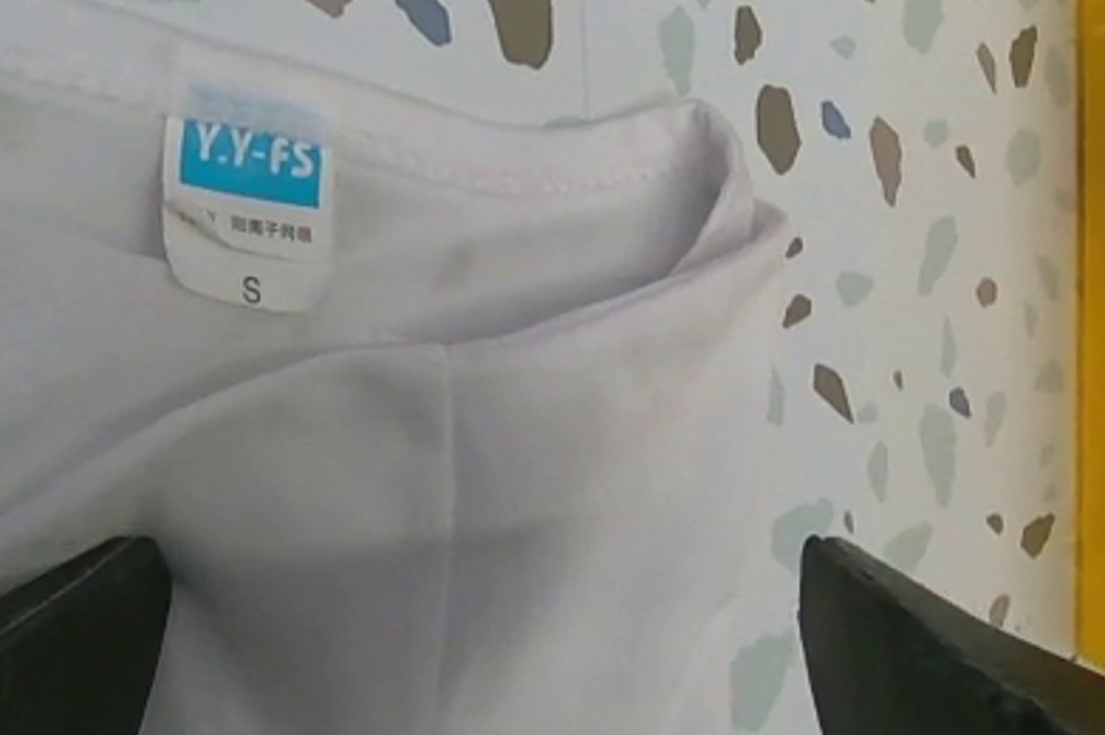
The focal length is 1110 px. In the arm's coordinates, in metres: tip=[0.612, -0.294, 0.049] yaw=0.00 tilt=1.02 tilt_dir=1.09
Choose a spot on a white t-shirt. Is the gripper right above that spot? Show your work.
White t-shirt: pixel (445, 501)
Spot straight below the gripper: (377, 538)
Offset right in the image ~ 0.013 m
Offset up in the image ~ 0.005 m
Image right, in the arm's axes = (cos(yaw), sin(yaw)) = (cos(0.00), sin(0.00)) = (1.000, 0.000)
Image up, in the arm's axes = (-sin(yaw), cos(yaw)) = (0.000, 1.000)
Move = offset right * image right + offset up * image up = 0.013 * (1.000, 0.000) + 0.005 * (0.000, 1.000) = (0.013, 0.005) m
Goal = tip + move = (0.612, -0.294) + (0.013, 0.005) = (0.625, -0.289) m
Distance to move = sqrt(0.013**2 + 0.005**2) = 0.014 m
Lined up (within 0.02 m)? 0.014 < 0.02, so yes
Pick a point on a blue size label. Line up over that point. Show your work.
Blue size label: pixel (244, 162)
Spot straight below the gripper: (377, 538)
Offset right in the image ~ -0.020 m
Offset up in the image ~ 0.056 m
Image right, in the arm's axes = (cos(yaw), sin(yaw)) = (cos(0.00), sin(0.00)) = (1.000, 0.000)
Image up, in the arm's axes = (-sin(yaw), cos(yaw)) = (0.000, 1.000)
Move = offset right * image right + offset up * image up = -0.020 * (1.000, 0.000) + 0.056 * (0.000, 1.000) = (-0.020, 0.056) m
Goal = tip + move = (0.612, -0.294) + (-0.020, 0.056) = (0.592, -0.238) m
Distance to move = sqrt((-0.020)**2 + 0.056**2) = 0.059 m
Lined up already (within 0.02 m)? 0.059 >= 0.02, so no
